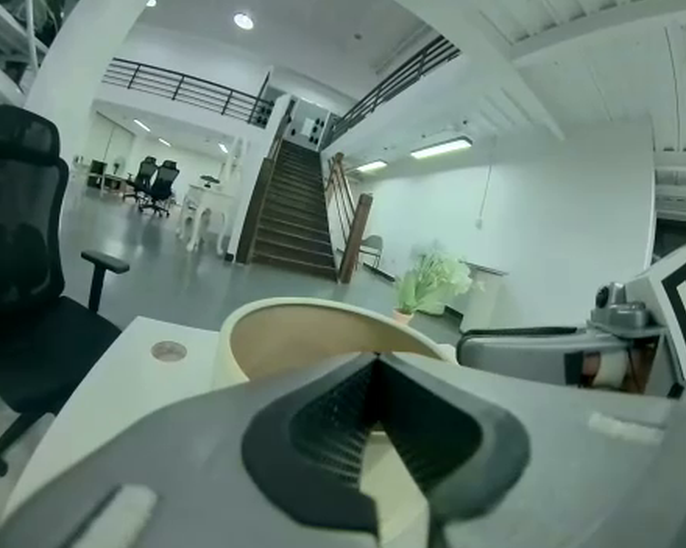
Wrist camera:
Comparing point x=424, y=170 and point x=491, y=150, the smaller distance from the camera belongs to point x=491, y=150.
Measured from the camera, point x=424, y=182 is 3.4 metres away.
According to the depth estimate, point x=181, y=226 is 2.9 metres from the camera.
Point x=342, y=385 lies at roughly 0.1 metres from the camera.
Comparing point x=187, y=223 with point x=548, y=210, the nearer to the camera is point x=548, y=210.
